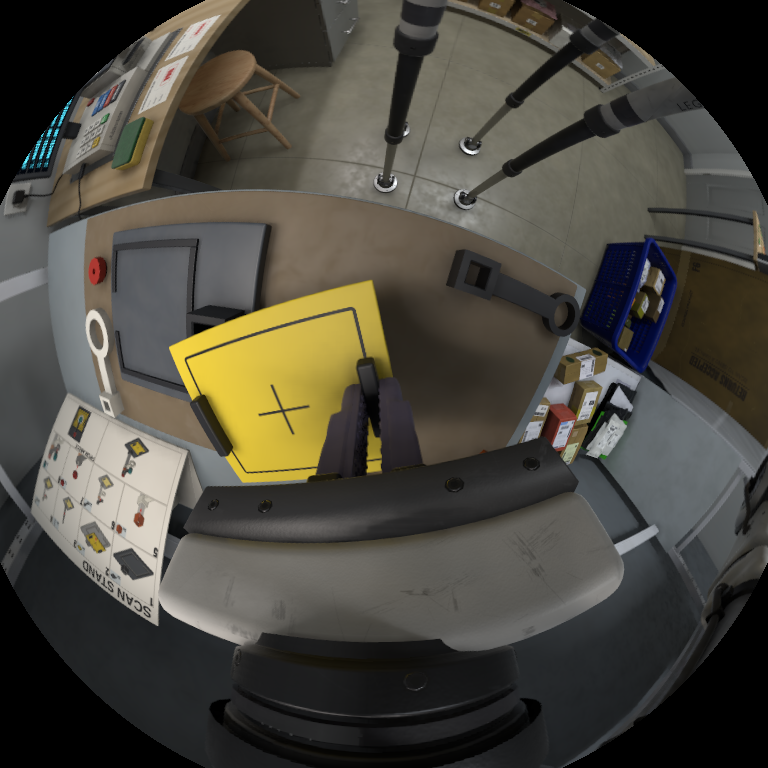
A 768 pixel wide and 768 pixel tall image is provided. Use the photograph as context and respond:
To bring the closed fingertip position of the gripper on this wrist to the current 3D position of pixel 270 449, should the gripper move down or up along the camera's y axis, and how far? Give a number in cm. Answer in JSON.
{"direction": "down", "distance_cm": 4.2}

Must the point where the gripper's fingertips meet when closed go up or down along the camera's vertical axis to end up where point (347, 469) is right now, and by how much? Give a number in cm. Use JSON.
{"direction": "down", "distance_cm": 2.4}

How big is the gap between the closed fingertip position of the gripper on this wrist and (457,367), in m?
0.128

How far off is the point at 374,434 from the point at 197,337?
0.132 meters

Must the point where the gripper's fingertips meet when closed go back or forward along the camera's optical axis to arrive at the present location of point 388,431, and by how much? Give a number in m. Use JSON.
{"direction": "back", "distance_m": 0.050}

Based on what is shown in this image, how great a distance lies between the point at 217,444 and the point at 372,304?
0.148 m

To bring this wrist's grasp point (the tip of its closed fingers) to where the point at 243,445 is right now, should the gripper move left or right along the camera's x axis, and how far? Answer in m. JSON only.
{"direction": "left", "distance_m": 0.102}

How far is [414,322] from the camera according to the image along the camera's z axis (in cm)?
22.8

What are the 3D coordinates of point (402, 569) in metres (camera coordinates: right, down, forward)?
(0.003, 0.035, 0.039)

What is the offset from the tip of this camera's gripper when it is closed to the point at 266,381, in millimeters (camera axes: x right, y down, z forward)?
(-68, -8, -4)

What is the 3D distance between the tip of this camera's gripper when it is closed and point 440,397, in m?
0.130

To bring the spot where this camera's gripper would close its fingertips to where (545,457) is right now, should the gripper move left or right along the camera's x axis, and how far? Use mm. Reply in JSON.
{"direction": "right", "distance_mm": 48}

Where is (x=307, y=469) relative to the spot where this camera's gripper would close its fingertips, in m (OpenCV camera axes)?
(-0.053, 0.059, 0.031)

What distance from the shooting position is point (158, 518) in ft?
0.761

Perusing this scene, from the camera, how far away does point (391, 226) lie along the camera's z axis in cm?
18.8

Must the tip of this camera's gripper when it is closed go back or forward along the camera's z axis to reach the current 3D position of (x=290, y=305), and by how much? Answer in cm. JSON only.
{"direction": "back", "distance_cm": 2.4}

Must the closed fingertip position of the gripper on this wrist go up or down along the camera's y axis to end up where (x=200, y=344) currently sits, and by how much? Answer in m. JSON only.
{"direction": "up", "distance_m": 0.033}

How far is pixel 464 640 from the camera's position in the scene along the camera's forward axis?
0.081ft

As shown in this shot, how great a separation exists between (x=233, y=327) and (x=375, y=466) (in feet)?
0.447

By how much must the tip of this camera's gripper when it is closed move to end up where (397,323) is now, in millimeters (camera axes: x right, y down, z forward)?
(18, -62, 76)
